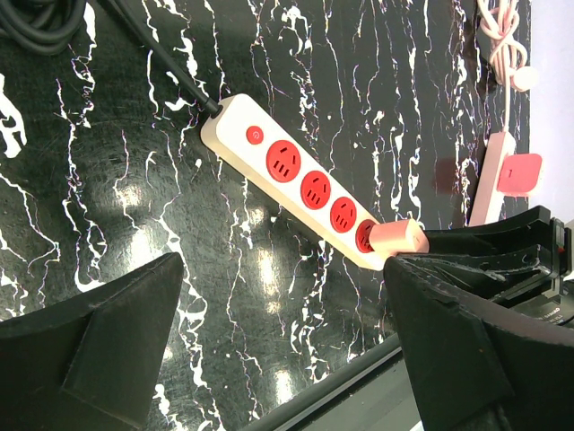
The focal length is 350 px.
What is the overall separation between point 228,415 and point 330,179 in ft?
0.802

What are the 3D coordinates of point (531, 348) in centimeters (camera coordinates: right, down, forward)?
(4.3, 2.3, 6.1)

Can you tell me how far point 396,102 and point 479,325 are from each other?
1.330 feet

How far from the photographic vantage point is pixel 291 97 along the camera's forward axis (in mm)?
339

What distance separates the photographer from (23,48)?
215 millimetres

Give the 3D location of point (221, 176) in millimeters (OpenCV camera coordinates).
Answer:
(-57, -37, 303)

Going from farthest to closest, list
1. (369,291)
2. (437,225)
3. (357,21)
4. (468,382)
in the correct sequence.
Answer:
(437,225), (369,291), (357,21), (468,382)

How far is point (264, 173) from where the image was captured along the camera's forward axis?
29.3 cm

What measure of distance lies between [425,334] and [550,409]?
46 mm

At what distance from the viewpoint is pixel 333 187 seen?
1.128 feet

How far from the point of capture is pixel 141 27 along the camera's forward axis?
249 millimetres

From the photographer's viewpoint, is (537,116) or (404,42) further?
(537,116)

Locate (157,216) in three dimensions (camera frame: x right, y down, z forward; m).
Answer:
(-0.102, -0.002, 0.273)

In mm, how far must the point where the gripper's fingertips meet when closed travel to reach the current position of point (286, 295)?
216

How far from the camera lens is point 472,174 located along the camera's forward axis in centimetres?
56.3

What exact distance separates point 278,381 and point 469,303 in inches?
12.19

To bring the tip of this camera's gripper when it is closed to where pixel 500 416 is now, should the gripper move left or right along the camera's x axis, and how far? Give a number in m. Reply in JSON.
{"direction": "right", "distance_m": 0.046}

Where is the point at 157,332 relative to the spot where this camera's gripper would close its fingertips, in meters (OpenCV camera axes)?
(-0.043, 0.020, -0.029)

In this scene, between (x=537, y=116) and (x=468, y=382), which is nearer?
(x=468, y=382)

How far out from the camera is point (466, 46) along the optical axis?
0.522m

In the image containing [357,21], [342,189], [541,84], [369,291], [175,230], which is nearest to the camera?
[175,230]

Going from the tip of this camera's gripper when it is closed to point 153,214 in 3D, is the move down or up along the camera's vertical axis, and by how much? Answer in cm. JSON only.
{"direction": "up", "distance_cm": 2.3}

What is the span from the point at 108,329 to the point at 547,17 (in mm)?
891

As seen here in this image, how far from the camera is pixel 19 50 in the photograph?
21.4cm

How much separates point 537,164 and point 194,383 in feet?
1.813

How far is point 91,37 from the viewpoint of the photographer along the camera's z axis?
23.6cm

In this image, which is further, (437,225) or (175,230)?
(437,225)
